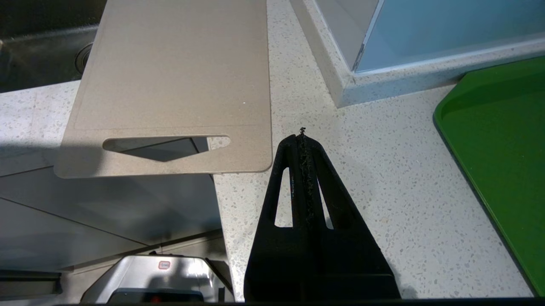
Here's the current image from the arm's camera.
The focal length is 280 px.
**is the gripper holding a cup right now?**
No, there's no cup in the gripper.

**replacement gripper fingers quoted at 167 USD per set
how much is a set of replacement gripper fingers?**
A set costs 167 USD.

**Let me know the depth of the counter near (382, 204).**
0.300m.

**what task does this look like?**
Some kind of kitchen counter task

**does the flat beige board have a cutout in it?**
Yes, there's a slot cut near one end of it.

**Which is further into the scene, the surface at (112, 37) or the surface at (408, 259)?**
The surface at (112, 37).

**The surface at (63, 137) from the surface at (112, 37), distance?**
0.173m.

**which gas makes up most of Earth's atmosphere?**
Nitrogen

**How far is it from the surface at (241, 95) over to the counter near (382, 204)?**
0.217m.

